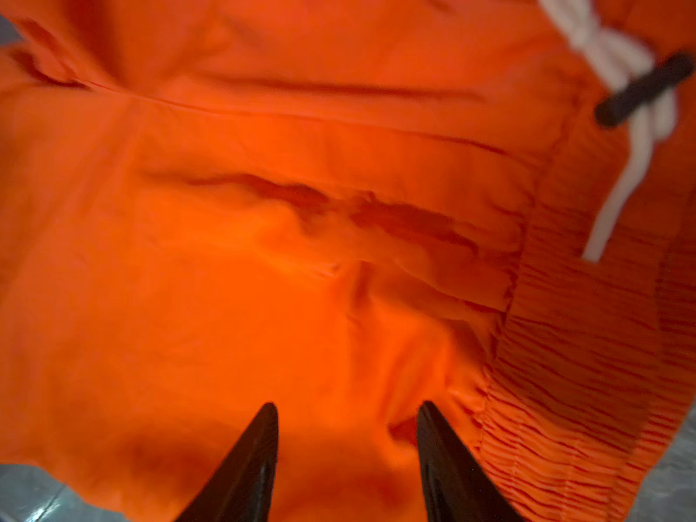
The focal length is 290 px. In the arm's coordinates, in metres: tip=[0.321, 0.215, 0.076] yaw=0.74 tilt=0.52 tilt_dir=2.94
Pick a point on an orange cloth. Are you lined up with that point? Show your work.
Orange cloth: pixel (254, 202)
Where the gripper would land: (373, 360)
Offset right in the picture ≈ -0.051 m
Offset up in the picture ≈ 0.071 m
Picture right, in the arm's axes = (cos(yaw), sin(yaw)) = (cos(0.74), sin(0.74)) = (0.738, 0.674)
Picture up, in the arm's axes = (-sin(yaw), cos(yaw)) = (-0.674, 0.738)
Move = offset right * picture right + offset up * picture up = -0.051 * (0.738, 0.674) + 0.071 * (-0.674, 0.738) = (-0.085, 0.018) m
Goal = tip + move = (0.321, 0.215) + (-0.085, 0.018) = (0.236, 0.233) m
Length of the move = sqrt((-0.085)^2 + 0.018^2) = 0.087 m
Lined up (within 0.02 m)? 0.087 >= 0.02, so no
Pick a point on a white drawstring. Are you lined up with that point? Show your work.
White drawstring: pixel (619, 58)
Where the gripper would land: (373, 360)
Offset right in the picture ≈ 0.084 m
Offset up in the picture ≈ 0.109 m
Picture right, in the arm's axes = (cos(yaw), sin(yaw)) = (cos(0.74), sin(0.74)) = (0.738, 0.674)
Picture up, in the arm's axes = (-sin(yaw), cos(yaw)) = (-0.674, 0.738)
Move = offset right * picture right + offset up * picture up = 0.084 * (0.738, 0.674) + 0.109 * (-0.674, 0.738) = (-0.011, 0.137) m
Goal = tip + move = (0.321, 0.215) + (-0.011, 0.137) = (0.310, 0.352) m
Length of the move = sqrt((-0.011)^2 + 0.137^2) = 0.137 m
Lined up (within 0.02 m)? 0.137 >= 0.02, so no
